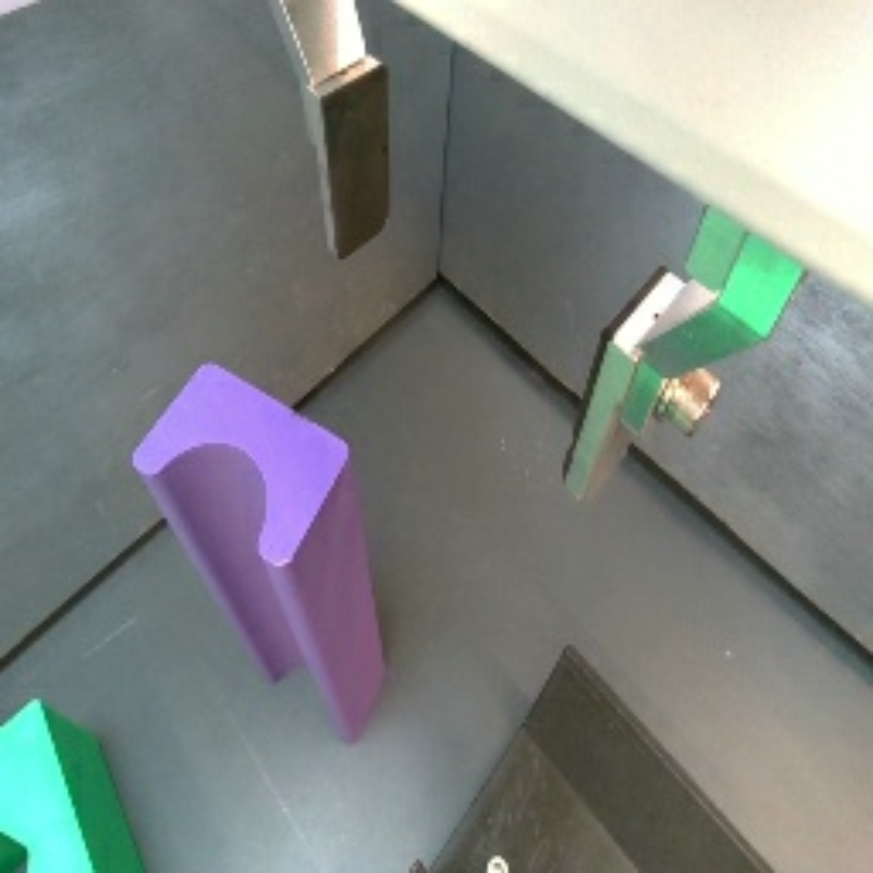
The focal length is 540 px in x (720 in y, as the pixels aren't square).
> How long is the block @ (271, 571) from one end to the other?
0.149 m
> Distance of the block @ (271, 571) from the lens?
0.150 m
